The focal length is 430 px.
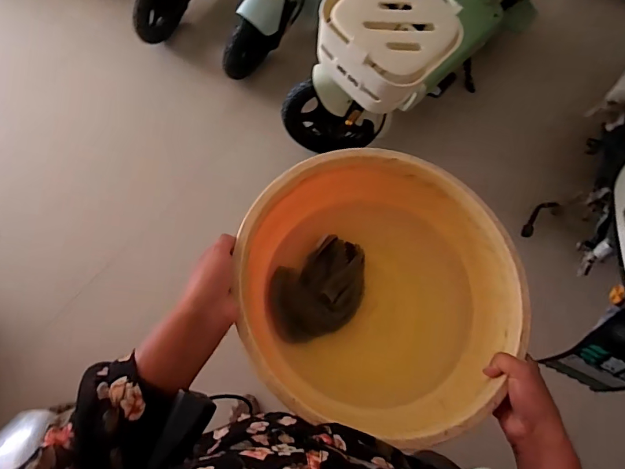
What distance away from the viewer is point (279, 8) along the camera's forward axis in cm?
160.4

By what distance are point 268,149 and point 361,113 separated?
55.1 cm

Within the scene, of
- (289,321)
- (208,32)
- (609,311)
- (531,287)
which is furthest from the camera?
(208,32)

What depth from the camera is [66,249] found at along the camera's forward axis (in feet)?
5.98

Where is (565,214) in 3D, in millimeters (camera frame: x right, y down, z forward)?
(1060, -84, 1787)

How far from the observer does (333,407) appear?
1.694 feet

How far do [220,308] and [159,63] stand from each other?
79.40 inches

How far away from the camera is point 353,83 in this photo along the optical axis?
3.722 ft

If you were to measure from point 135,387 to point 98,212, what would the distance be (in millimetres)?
1706

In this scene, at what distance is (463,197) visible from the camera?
60.2 cm

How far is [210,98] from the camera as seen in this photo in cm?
200.1

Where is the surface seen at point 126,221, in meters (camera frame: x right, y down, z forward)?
(-0.818, -0.057, 1.877)

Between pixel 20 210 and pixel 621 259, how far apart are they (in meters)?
2.21

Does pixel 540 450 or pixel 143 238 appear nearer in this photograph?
pixel 540 450

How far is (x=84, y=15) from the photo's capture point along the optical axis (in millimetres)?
2172

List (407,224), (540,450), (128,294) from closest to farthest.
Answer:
1. (540,450)
2. (407,224)
3. (128,294)

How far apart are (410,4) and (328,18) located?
21.7 cm

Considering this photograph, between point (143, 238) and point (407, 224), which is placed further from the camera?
point (143, 238)

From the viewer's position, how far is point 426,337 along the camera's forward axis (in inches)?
24.87

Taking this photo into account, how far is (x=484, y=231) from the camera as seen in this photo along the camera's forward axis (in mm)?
595

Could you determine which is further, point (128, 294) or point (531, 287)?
point (128, 294)

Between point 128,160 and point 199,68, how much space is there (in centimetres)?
55.5

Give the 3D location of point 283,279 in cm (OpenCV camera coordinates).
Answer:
(-4.1, 6.4, 61.2)
